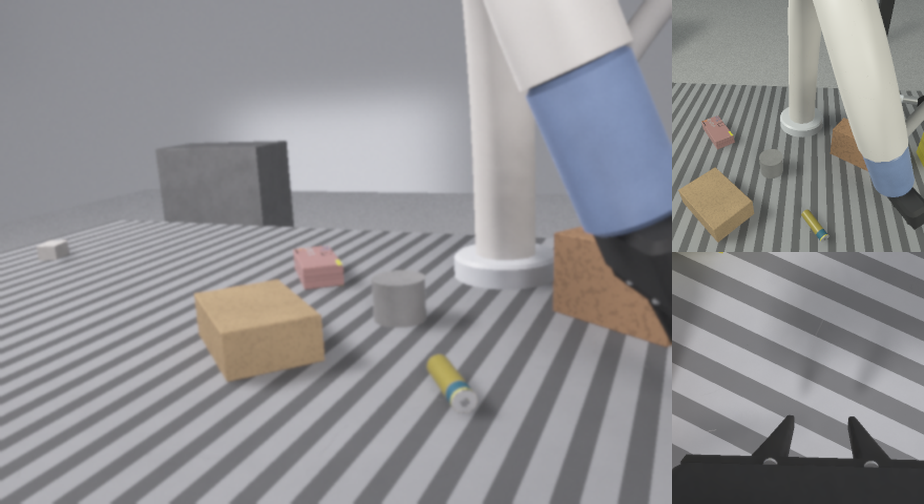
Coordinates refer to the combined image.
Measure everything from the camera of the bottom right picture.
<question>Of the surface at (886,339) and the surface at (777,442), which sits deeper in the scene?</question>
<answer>the surface at (886,339)</answer>
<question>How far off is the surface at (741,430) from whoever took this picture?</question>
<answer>191 millimeters</answer>
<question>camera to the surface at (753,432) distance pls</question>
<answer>191 millimeters</answer>
